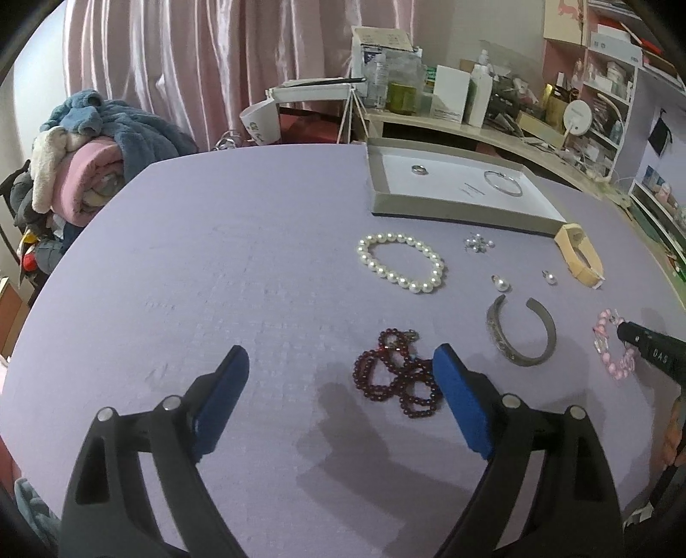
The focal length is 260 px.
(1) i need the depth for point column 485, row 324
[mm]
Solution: 179 millimetres
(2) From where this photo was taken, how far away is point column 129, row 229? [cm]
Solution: 25.8 centimetres
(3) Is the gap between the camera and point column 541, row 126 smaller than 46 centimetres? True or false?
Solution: False
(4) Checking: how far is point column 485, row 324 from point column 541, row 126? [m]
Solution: 1.060 metres
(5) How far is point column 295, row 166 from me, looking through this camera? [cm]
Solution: 34.8 centimetres
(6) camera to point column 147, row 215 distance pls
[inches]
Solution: 10.9 inches
